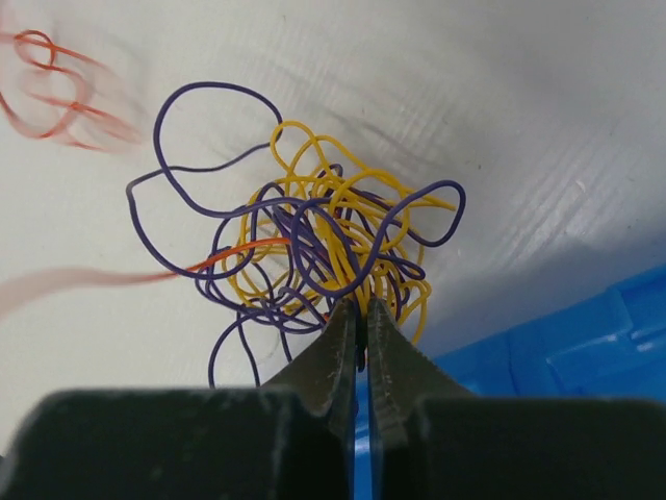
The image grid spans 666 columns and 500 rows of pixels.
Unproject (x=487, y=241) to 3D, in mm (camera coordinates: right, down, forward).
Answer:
(70, -4, 199)

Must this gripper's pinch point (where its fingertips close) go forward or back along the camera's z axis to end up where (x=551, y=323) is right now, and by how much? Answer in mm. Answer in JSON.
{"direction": "forward", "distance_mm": 20}

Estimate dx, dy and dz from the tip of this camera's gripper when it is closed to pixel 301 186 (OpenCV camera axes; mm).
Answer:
(-24, -47, 56)

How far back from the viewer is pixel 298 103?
209 mm

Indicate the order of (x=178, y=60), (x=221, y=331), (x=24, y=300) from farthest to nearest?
(x=24, y=300)
(x=221, y=331)
(x=178, y=60)

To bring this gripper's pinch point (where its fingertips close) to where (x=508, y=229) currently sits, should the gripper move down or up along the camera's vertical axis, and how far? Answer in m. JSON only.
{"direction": "up", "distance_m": 0.028}

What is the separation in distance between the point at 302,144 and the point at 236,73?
4.5 centimetres

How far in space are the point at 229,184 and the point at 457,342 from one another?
0.455ft

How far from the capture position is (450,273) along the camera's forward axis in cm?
20.9

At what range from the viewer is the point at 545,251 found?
0.192 meters

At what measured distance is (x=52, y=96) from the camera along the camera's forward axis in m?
0.251

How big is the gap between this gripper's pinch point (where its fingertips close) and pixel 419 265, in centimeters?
7.1

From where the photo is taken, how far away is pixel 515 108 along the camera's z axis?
180 mm

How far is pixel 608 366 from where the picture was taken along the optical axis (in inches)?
5.73

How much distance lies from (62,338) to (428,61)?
0.278m

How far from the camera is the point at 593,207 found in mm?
181

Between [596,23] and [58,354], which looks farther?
[58,354]

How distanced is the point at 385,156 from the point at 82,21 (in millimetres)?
167

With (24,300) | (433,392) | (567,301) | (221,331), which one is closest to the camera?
(433,392)

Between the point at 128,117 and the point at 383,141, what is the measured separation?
13.5 cm

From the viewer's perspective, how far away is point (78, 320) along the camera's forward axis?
0.292m

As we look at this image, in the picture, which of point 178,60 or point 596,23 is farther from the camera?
point 178,60

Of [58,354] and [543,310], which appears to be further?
[58,354]

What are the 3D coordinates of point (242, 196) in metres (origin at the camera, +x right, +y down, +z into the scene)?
(-0.045, -0.027, 0.232)

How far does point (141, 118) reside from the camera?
237mm

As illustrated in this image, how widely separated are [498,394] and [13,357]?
32.5 centimetres

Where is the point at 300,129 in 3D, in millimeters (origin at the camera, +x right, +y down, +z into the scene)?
(-15, -56, 212)
